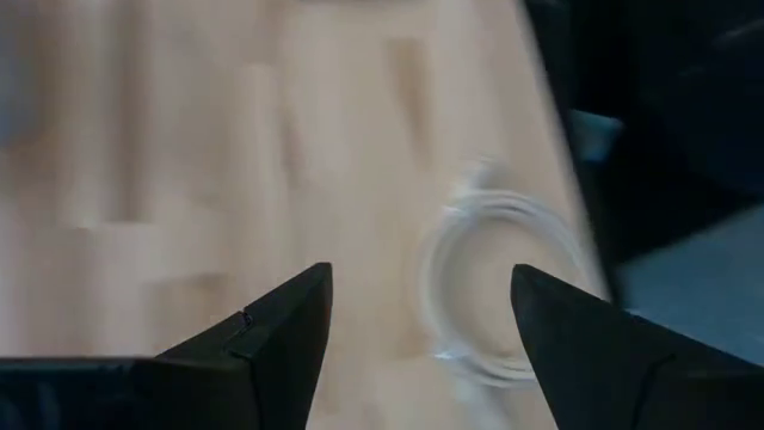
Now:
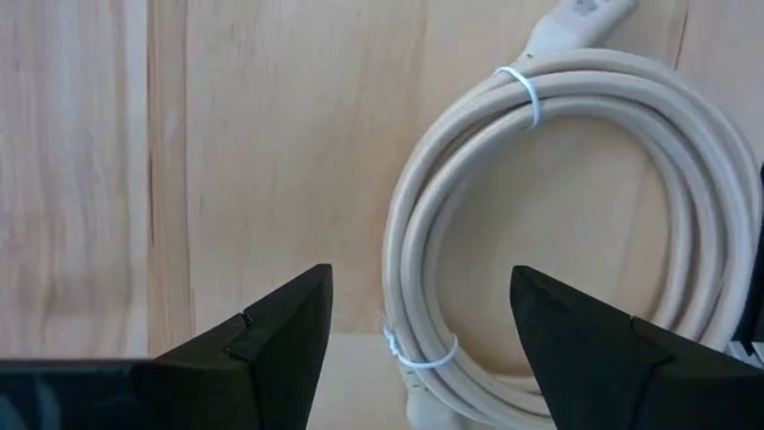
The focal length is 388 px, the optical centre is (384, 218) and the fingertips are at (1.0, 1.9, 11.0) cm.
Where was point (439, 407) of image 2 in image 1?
[474, 384]
